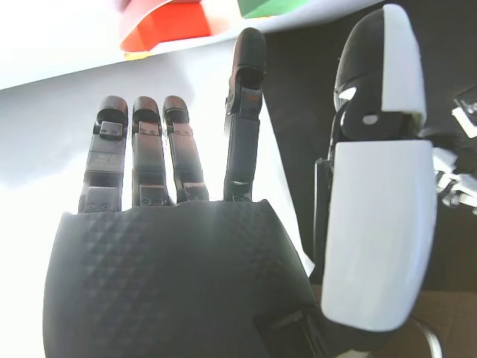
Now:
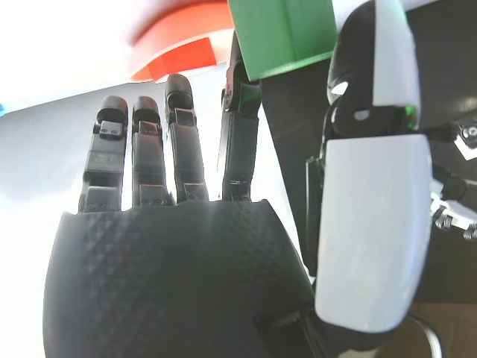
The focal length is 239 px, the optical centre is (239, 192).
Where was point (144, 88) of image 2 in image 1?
[139, 69]
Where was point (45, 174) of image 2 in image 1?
[36, 156]
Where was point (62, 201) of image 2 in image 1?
[54, 184]
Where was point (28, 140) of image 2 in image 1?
[18, 121]
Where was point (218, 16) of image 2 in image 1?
out of view
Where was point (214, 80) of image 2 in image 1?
[211, 63]
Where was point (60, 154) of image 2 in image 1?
[52, 135]
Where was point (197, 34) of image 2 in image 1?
out of view
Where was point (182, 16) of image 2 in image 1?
out of view
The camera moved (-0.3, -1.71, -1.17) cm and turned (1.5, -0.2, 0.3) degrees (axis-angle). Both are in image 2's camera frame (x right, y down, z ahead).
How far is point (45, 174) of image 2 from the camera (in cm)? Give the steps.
Same point in image 1: (36, 156)
Lens distortion: too large to triangulate
Depth by eye ≈ 39.0 cm
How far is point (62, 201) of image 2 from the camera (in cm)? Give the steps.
Same point in image 1: (54, 184)
Lens distortion: too large to triangulate
Depth by eye ≈ 40.5 cm
